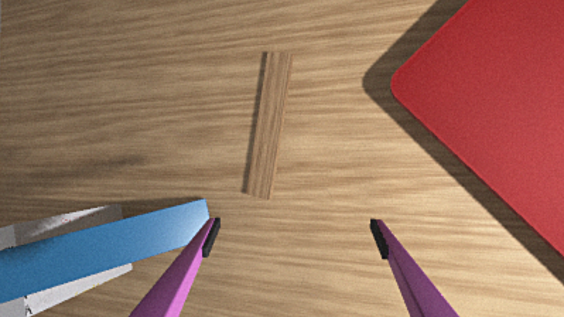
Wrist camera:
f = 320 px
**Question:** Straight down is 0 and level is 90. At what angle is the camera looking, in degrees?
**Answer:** about 20°

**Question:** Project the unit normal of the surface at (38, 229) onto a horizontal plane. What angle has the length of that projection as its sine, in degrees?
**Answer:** about 90°

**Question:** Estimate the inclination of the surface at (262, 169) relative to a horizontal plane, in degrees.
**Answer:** about 0°

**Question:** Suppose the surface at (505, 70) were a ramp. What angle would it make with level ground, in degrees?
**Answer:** about 0°

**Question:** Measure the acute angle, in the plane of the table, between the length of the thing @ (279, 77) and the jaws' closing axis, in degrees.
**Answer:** about 81°

